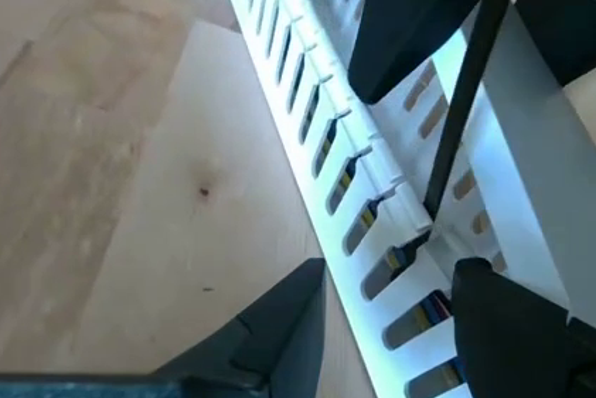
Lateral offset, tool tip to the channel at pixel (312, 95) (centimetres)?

About 1.8 centimetres to the left.

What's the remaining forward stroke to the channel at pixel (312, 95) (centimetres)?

That'd be 3.2 centimetres.

